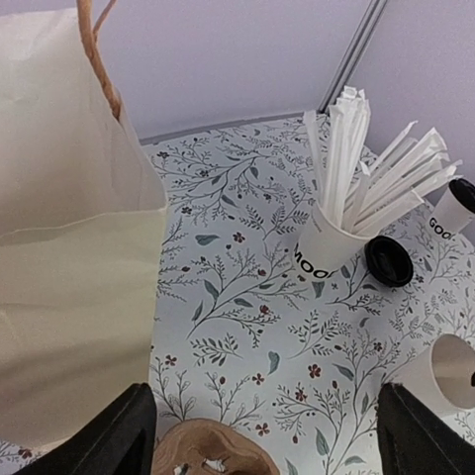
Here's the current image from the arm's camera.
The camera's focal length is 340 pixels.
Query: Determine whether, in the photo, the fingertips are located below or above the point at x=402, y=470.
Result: The fingertips appear above the point at x=402, y=470 in the photo.
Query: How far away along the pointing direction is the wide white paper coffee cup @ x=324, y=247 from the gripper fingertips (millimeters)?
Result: Approx. 285 millimeters.
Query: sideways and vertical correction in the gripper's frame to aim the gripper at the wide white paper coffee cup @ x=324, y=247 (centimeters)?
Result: Move the gripper 6.7 centimeters to the right and 9.7 centimeters down.
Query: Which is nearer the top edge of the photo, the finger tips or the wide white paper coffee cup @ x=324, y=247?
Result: The wide white paper coffee cup @ x=324, y=247 is closer to the top edge than the finger tips.
